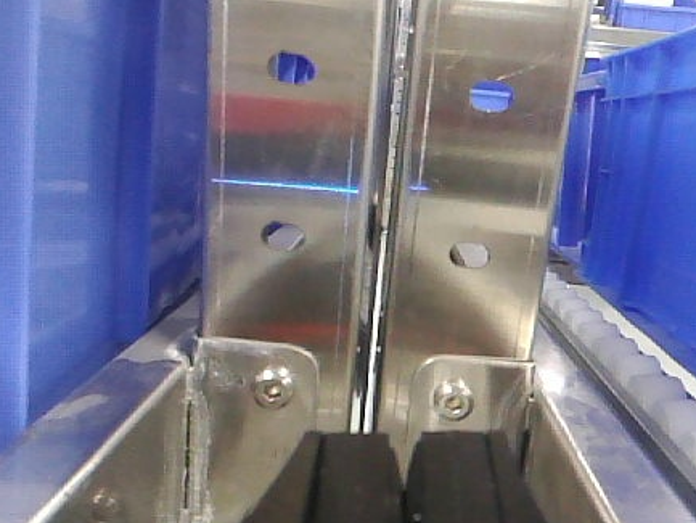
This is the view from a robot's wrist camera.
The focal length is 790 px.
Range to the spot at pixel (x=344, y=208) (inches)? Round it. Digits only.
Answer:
10
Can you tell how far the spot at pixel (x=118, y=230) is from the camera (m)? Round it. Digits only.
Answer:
0.28
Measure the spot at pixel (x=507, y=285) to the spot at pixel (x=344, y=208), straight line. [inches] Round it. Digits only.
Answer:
2
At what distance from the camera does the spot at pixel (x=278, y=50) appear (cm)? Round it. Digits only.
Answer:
22
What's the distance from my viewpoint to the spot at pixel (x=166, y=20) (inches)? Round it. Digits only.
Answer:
11
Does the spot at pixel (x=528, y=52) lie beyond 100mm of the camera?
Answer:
yes
